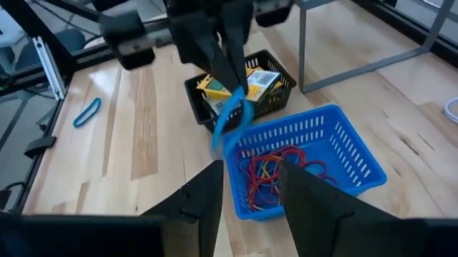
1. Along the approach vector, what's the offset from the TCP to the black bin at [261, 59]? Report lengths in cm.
33.1 cm
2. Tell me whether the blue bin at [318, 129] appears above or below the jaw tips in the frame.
above
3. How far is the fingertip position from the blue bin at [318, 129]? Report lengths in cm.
23.6 cm
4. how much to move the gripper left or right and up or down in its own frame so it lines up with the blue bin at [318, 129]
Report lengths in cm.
11.1 cm to the right and 5.5 cm down
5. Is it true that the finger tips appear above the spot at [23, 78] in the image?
no
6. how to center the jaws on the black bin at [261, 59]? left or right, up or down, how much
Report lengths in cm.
4.5 cm to the right and 2.8 cm up
